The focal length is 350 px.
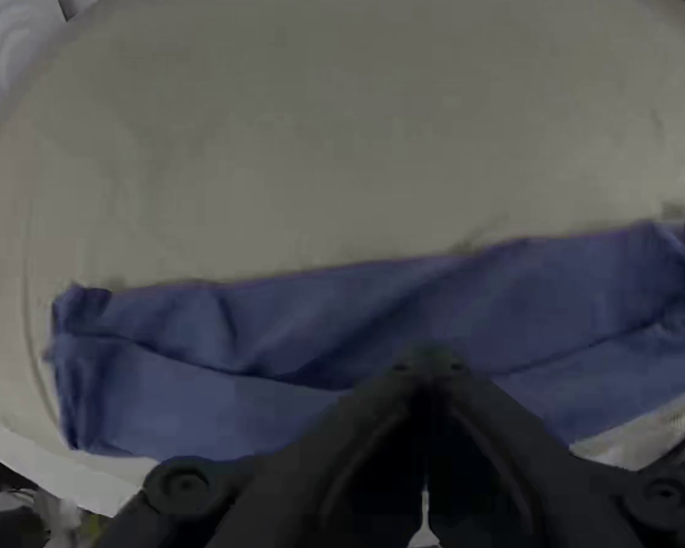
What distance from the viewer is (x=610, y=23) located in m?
0.374

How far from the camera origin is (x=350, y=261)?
0.755 ft

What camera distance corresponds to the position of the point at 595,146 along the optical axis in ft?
0.821

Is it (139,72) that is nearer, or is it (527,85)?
(527,85)

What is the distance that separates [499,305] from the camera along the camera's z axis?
180mm

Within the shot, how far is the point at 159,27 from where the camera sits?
47.4cm

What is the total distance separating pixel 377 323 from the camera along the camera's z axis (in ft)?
0.621

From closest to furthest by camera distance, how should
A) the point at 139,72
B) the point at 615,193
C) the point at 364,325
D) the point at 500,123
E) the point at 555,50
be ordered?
the point at 364,325 → the point at 615,193 → the point at 500,123 → the point at 555,50 → the point at 139,72

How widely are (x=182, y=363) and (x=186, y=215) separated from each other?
0.122 m

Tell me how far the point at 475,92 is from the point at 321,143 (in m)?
0.167

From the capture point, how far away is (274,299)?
20.6cm

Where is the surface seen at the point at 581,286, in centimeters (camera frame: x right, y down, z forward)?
(14.0, 1.3, 17.6)

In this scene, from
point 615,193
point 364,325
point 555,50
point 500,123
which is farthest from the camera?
point 555,50

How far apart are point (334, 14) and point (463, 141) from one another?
1.053 feet

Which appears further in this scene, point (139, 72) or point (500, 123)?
point (139, 72)

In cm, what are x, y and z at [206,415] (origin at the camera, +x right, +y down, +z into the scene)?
(-7.5, 7.6, 17.4)

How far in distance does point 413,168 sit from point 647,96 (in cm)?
34.9

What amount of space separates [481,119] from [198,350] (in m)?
0.293

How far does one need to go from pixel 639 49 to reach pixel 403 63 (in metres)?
0.427

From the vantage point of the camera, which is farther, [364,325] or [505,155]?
[505,155]

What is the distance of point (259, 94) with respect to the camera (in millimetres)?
327

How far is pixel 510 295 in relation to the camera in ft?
0.584

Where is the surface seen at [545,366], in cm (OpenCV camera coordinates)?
(10.8, 5.7, 17.0)
